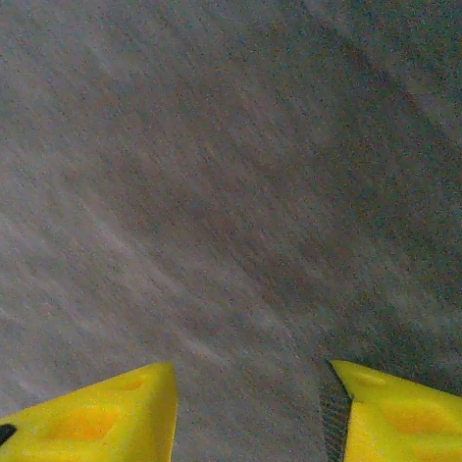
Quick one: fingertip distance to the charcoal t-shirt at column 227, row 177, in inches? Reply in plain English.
Straight-line range from the fingertips to the charcoal t-shirt at column 227, row 177: 2 in.
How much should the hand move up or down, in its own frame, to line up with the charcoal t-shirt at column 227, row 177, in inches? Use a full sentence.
In the gripper's frame, the vertical correction needed to align with the charcoal t-shirt at column 227, row 177 is 2 in up.
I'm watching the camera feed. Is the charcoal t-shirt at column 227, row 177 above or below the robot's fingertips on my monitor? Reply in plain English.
In the picture, the charcoal t-shirt at column 227, row 177 is above the robot's fingertips.
